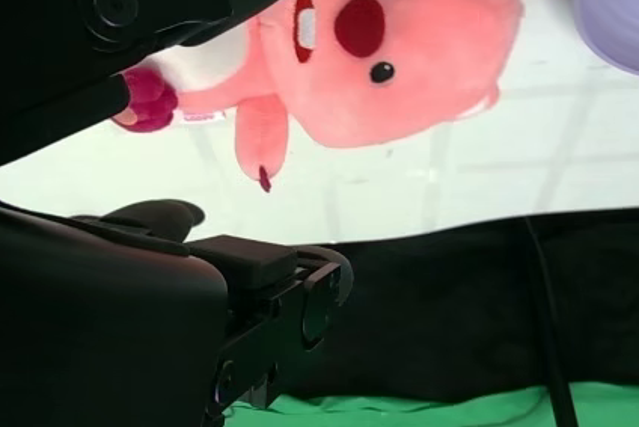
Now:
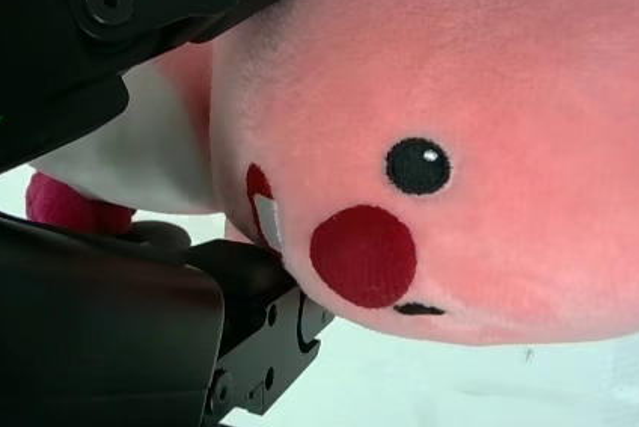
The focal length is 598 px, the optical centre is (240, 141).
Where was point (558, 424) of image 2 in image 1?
[402, 186]
